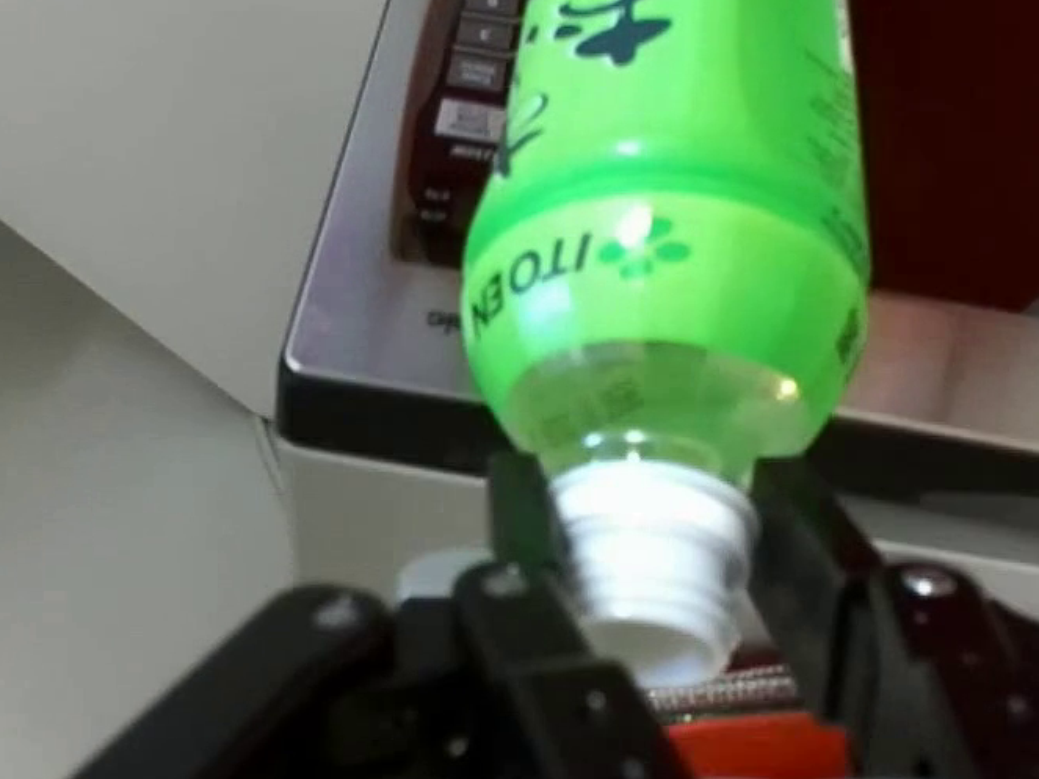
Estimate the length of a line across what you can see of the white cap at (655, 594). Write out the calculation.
Real size ≈ 3.1 cm
Endpoints: (655, 461), (655, 685)
Size in the image = 685 - 461 = 224 px
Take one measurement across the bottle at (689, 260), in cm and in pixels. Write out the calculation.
Real size ≈ 6.3 cm
Endpoints: (466, 260), (868, 260)
Size in the image = 868 - 466 = 402 px
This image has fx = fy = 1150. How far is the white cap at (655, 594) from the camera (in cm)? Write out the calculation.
Depth = focal length * real size / size in the image = 1150 * 3.1 / 224 = 15.9 cm
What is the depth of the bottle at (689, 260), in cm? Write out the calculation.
Depth = focal length * real size / size in the image = 1150 * 6.3 / 402 = 18.0 cm
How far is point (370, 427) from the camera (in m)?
0.278
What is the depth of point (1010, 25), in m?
0.351
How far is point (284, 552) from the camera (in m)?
0.826
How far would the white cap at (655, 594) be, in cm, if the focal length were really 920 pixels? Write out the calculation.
Depth = focal length * real size / size in the image = 920 * 3.1 / 224 = 12.7 cm
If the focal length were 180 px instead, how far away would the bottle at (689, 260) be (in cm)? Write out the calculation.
Depth = focal length * real size / size in the image = 180 * 6.3 / 402 = 2.8 cm
